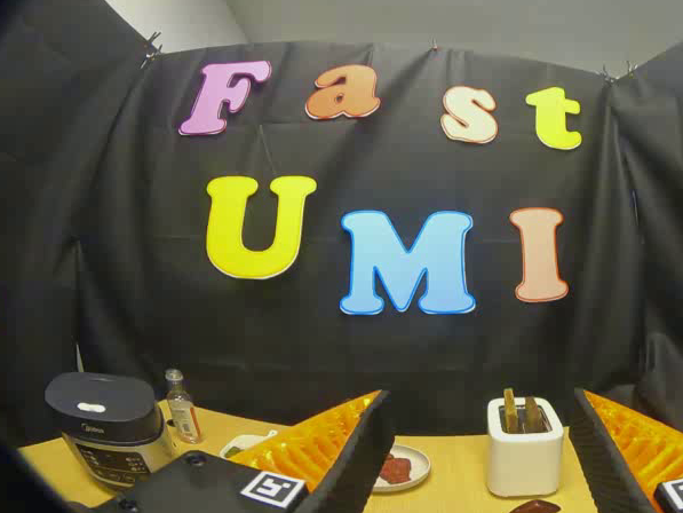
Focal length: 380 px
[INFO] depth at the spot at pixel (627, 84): 0.972 m.
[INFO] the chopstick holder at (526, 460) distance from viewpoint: 0.432 m.
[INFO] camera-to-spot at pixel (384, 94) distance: 1.150 m.
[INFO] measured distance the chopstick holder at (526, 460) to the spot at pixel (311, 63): 1.498 m.
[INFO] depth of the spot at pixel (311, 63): 1.237 m.
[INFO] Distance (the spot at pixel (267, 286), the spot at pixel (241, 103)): 0.759 m.
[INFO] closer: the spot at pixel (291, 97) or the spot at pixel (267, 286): The spot at pixel (267, 286).
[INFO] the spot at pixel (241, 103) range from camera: 1.222 m.
